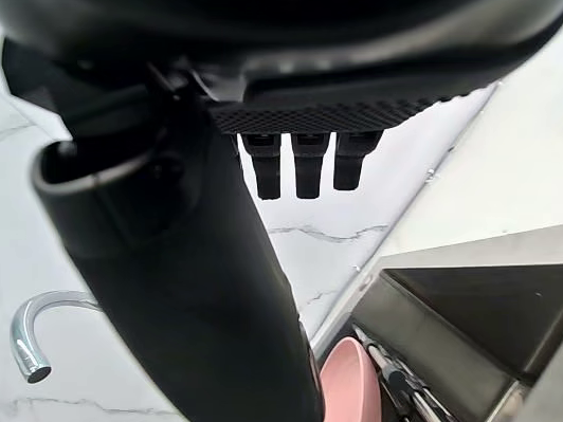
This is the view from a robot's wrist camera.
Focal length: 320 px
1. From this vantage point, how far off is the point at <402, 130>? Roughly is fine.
60 cm
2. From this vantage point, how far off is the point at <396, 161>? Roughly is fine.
59 cm
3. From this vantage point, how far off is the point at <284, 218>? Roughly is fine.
59 cm
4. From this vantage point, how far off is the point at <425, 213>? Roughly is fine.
55 cm
